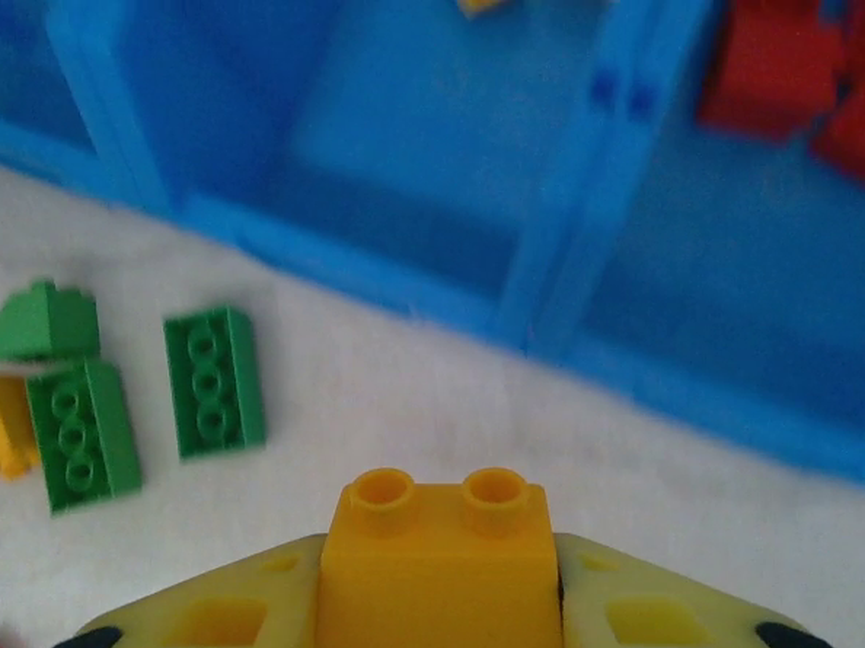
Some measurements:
Which horizontal direction should the blue containers seen at (564, 281) be moved so that it is in the centre of the image, not off to one side?
(a) left
(b) right
Answer:
a
The yellow-orange lego seen at (437, 573) remains still. In the picture, must the blue containers seen at (564, 281) travel down or up to get to it?
(a) up
(b) down
Answer:
b
Does the yellow-orange lego seen at (437, 573) lie farther from the camera than the blue containers seen at (564, 281), or closer to it?
(a) farther
(b) closer
Answer:
b
